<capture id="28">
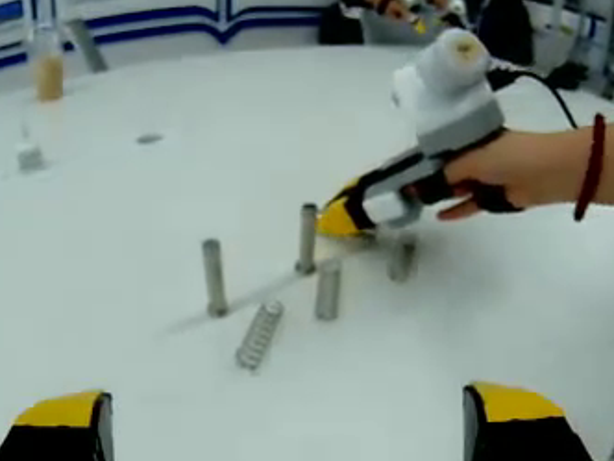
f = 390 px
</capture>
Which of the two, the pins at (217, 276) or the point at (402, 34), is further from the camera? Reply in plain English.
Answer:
The point at (402, 34) is the more distant one.
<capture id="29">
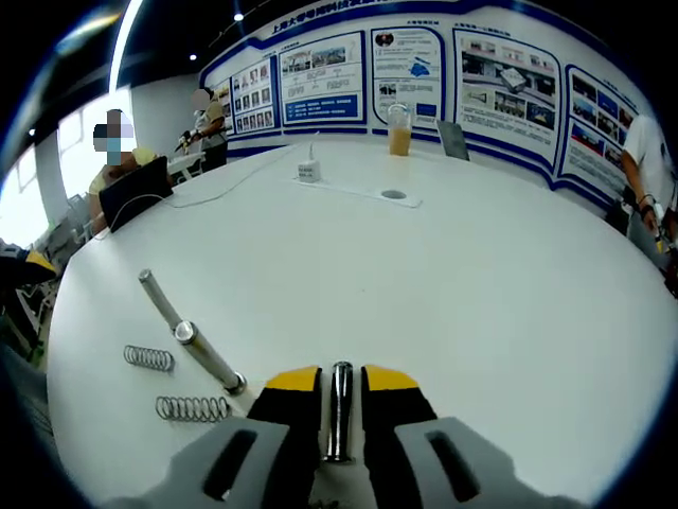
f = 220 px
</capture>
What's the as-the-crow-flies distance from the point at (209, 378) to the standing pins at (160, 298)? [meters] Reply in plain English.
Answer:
Best guess: 0.066 metres.
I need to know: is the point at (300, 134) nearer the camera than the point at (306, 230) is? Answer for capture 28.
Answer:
nope
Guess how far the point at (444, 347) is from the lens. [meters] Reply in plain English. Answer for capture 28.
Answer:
I'd say 0.250 metres.
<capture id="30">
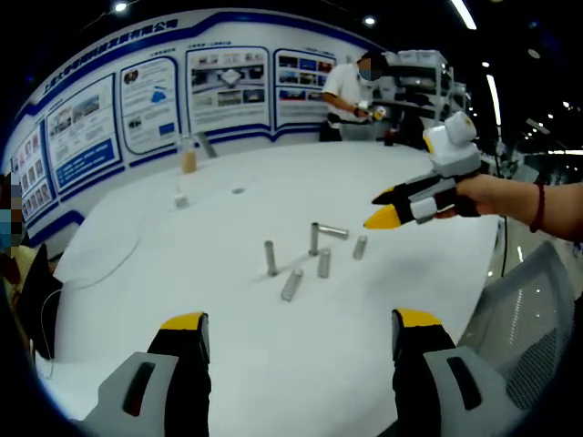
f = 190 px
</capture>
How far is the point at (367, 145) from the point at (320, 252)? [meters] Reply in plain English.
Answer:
Just about 1.279 metres.
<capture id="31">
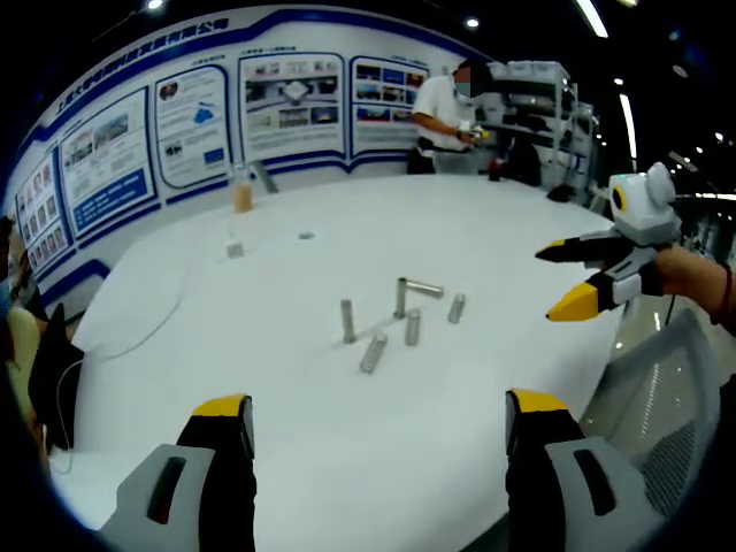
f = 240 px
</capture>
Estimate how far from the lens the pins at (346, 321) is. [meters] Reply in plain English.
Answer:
Roughly 0.270 metres from the viewpoint.
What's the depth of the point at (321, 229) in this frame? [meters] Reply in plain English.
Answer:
Maybe 0.591 metres.
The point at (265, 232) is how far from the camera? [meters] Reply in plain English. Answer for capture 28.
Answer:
About 0.348 metres from the camera.
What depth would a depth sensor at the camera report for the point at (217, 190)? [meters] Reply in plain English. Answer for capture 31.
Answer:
Close to 1.702 metres.
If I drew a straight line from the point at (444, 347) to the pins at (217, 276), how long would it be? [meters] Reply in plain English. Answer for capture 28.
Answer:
I get 0.160 metres.
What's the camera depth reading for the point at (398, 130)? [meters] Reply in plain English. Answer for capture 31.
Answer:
Maybe 2.238 metres.
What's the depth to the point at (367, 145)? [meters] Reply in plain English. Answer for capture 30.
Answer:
Looks like 1.306 metres.
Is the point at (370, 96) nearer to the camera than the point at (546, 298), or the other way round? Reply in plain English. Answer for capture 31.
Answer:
The closer one is the point at (546, 298).
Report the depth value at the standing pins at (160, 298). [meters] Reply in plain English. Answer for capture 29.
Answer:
Somewhere near 0.119 metres.
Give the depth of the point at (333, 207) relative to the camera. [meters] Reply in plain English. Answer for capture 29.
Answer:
I'd say 0.312 metres.
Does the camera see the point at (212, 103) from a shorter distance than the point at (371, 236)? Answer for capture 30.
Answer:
nope
